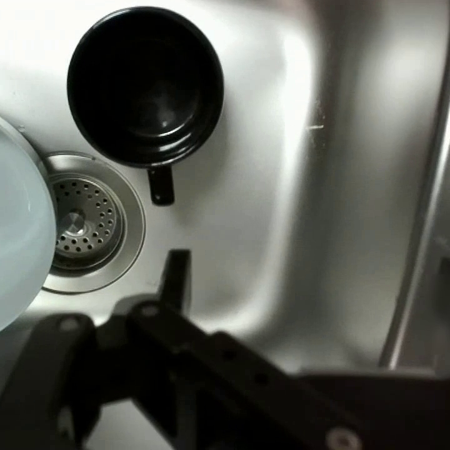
Width of the mug greater than 20 centimetres? nope
Compare the drain with the sink: which one is closer to the camera? the sink
